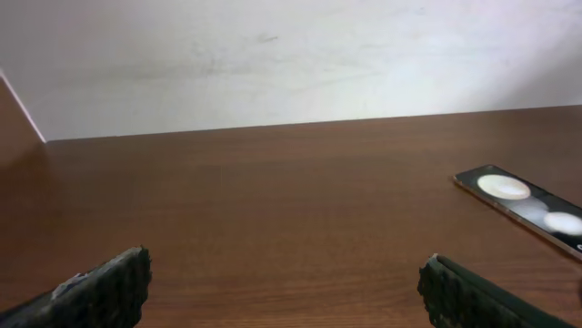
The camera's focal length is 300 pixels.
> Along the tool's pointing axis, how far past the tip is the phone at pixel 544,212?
19.8cm
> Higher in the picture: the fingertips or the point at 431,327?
The fingertips
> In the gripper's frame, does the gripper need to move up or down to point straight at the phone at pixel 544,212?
Down
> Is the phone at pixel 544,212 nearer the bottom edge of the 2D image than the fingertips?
No
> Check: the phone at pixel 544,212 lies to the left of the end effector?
No
